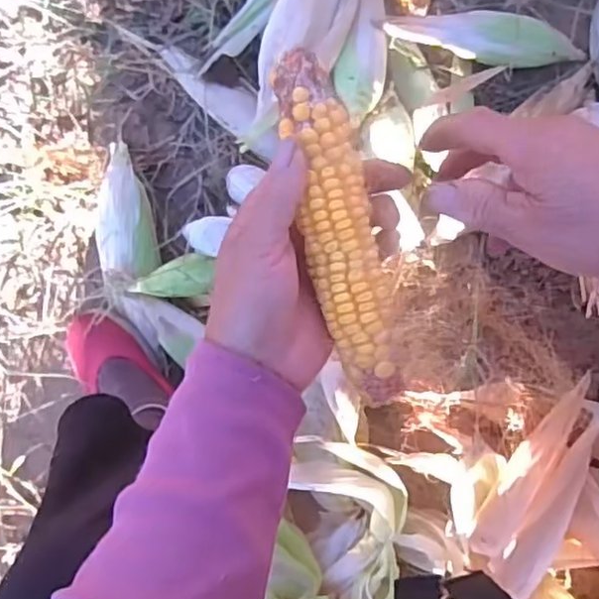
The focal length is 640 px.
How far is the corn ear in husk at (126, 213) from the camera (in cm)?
76.6
